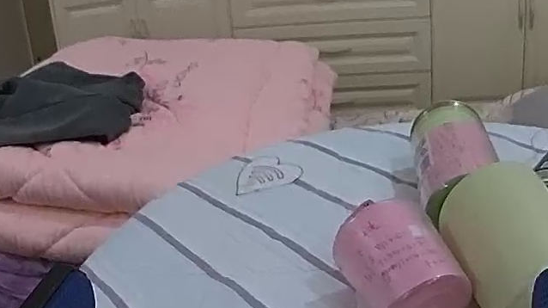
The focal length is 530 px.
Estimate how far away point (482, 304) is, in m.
0.275
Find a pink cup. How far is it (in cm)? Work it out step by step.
Location: (390, 254)
Opposite edges: (360, 297), (442, 241)
Span in the image = √((442 − 360)² + (297 − 241)²) = 99 px
Actual span ≈ 5.6 cm
Distance = focal length × actual span ÷ span in the image = 530 × 5.6 ÷ 99 = 30.0 cm
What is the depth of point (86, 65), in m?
1.409
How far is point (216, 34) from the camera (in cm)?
208.7
